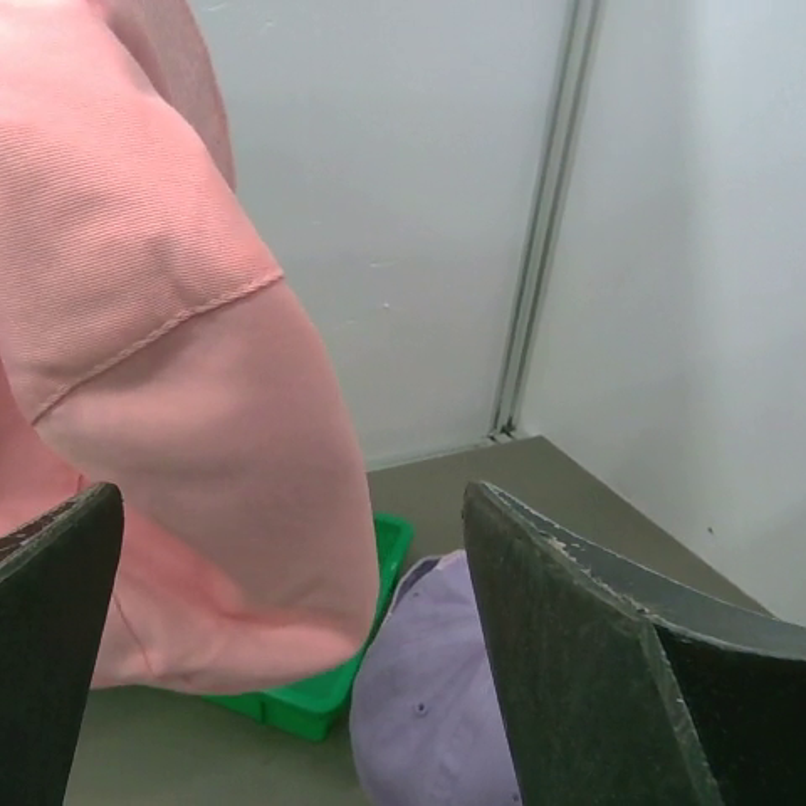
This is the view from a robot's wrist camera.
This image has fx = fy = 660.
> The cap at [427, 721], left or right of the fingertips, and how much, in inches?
2.4 in to the right
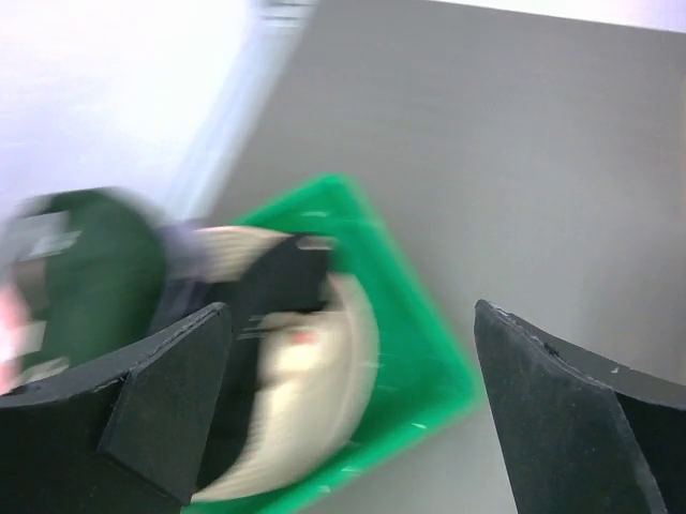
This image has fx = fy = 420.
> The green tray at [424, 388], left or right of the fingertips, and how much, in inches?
2.6 in to the right
